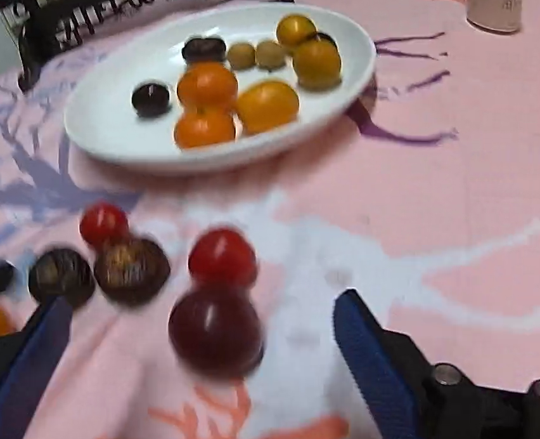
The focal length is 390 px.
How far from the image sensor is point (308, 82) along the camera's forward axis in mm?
277

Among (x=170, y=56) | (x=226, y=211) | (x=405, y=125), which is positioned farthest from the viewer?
(x=170, y=56)

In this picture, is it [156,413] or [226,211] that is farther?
[226,211]

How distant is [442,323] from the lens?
158 mm

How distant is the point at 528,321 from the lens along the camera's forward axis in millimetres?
146

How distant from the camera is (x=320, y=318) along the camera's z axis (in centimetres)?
17.3

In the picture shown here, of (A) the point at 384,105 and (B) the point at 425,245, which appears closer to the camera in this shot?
(B) the point at 425,245

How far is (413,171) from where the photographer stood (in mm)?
221

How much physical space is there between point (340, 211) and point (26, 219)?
0.224 metres

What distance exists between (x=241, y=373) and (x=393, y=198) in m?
0.122

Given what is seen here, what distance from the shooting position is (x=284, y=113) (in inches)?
9.33

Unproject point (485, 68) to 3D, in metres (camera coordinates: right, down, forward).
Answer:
(0.189, -0.121, 0.278)

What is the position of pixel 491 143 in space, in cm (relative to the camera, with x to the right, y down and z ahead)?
(14.6, -4.5, 22.1)

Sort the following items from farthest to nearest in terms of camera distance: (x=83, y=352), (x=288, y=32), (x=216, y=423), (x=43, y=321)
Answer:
(x=288, y=32) > (x=83, y=352) > (x=216, y=423) > (x=43, y=321)

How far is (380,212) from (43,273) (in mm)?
189

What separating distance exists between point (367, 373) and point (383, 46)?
0.315 meters

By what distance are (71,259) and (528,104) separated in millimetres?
329

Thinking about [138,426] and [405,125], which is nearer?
[138,426]

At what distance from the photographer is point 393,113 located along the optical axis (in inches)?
10.20

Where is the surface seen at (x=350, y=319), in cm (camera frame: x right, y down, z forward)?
(2.3, 2.8, 10.5)

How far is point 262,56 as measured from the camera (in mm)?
308

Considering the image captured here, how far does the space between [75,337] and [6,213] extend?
0.152 m

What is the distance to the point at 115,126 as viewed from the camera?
0.297m
